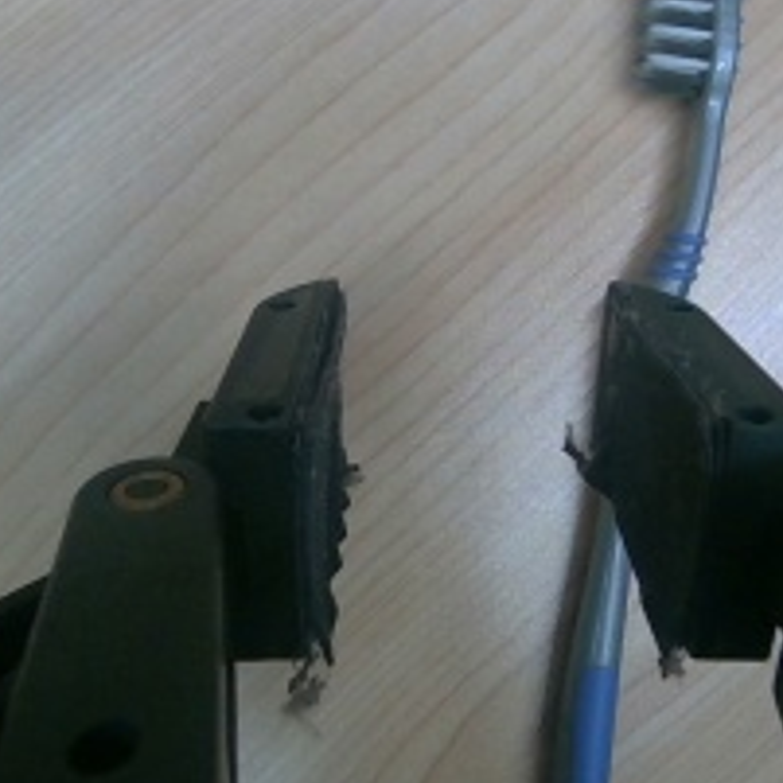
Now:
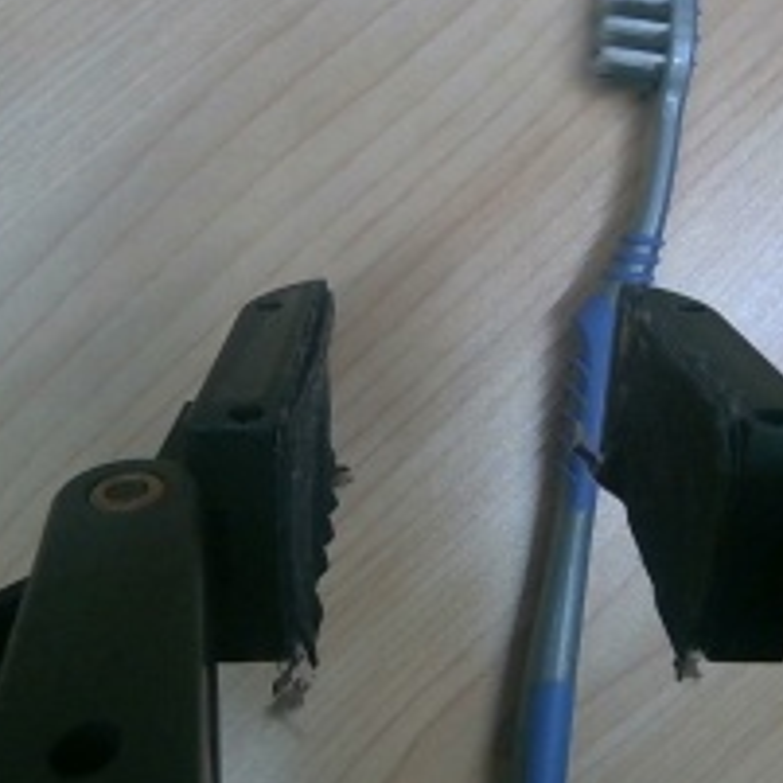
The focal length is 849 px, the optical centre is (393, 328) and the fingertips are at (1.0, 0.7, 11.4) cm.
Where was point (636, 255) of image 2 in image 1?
[680, 253]
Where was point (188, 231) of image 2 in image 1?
[246, 229]
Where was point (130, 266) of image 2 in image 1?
[191, 261]
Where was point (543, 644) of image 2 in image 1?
[589, 630]
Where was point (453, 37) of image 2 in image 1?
[503, 43]
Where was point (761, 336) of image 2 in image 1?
out of view
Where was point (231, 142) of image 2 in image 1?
[289, 143]
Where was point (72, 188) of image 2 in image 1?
[136, 186]
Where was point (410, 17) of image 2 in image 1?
[462, 24]
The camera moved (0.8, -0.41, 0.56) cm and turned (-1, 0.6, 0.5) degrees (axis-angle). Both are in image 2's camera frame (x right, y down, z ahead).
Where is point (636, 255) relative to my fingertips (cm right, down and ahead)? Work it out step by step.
In image 1: (680, 253)
Lens distortion: small
Corrected for the turn = (680, 253) rotated by (1, -0.6, -0.5) degrees = (670, 236)
Parallax in x = 670 - 636 = 34 px
Pixels from centre = 670 - 393 = 277 px
Depth = (focal length * move right - pixels from centre * move ahead) / parallax = (849 * 0.8 - 277 * 0.56) / 34 = (679.2 - 155.12) / 34 = 524.08 / 34 = 15.4 cm
Right of the camera = (x - centre x) * depth / focal length = (636 - 393) * 15.4 / 849 = 4.4 cm
Down from the camera = (y - centre y) * depth / focal length = (255 - 328) * 15.4 / 849 = -1.3 cm
Offset = (right, down, depth) - fingertips = (4.4, -1.3, 15.4) - (1.0, 0.7, 11.4) = (3.4, -2.0, 4.0) cm
Between the fingers? no
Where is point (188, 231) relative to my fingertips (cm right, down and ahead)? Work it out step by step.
In image 1: (246, 229)
Lens distortion: small
Corrected for the turn = (246, 229) rotated by (1, -0.6, -0.5) degrees = (236, 215)
Parallax in x = 236 - 188 = 48 px
Pixels from centre = 236 - 393 = -157 px
Depth = (focal length * move right - pixels from centre * move ahead) / parallax = (849 * 0.8 - (-157) * 0.56) / 48 = (679.2 - (-87.92)) / 48 = 767.12 / 48 = 16.0 cm
Right of the camera = (x - centre x) * depth / focal length = (188 - 393) * 16.0 / 849 = -3.9 cm
Down from the camera = (y - centre y) * depth / focal length = (231 - 328) * 16.0 / 849 = -1.8 cm
Offset = (right, down, depth) - fingertips = (-3.9, -1.8, 16.0) - (1.0, 0.7, 11.4) = (-4.9, -2.5, 4.6) cm
Between the fingers? no
